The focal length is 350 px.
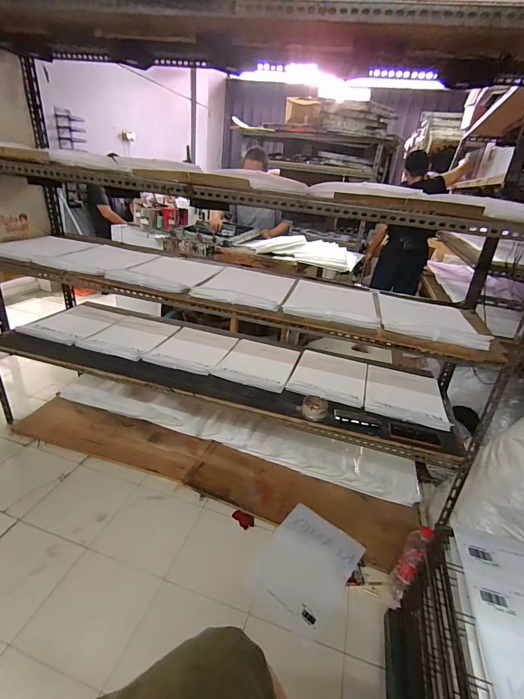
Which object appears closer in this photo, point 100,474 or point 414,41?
point 414,41

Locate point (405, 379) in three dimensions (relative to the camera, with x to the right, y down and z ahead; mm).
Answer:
(641, 134, 1547)

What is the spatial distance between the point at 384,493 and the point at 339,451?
0.263 meters

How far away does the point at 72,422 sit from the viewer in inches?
70.99

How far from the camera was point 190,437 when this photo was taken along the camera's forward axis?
1.782m

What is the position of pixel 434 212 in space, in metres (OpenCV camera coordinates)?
(0.467, -0.370, 0.934)

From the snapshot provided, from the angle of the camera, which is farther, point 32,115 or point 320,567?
point 32,115

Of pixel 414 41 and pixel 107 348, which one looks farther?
pixel 107 348

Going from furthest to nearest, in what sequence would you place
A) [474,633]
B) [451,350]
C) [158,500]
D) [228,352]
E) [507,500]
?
[228,352] > [158,500] > [507,500] > [451,350] > [474,633]

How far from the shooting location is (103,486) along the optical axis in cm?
147.3

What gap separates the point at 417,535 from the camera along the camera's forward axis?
1.084m

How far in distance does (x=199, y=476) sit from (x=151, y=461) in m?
0.269

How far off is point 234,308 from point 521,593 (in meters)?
1.004

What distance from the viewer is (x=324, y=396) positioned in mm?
1294

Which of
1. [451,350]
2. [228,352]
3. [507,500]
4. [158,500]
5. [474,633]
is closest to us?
[474,633]

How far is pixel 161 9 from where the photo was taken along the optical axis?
91.4 cm

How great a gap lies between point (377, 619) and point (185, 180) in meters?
1.526

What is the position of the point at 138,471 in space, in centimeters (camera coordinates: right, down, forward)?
(-56.6, 56.1, 158.3)

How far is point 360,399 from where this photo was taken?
1.371m

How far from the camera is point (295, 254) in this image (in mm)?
2131

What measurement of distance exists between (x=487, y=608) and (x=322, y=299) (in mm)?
960

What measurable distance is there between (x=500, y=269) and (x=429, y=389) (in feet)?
1.832

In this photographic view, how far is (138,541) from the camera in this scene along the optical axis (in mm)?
1283
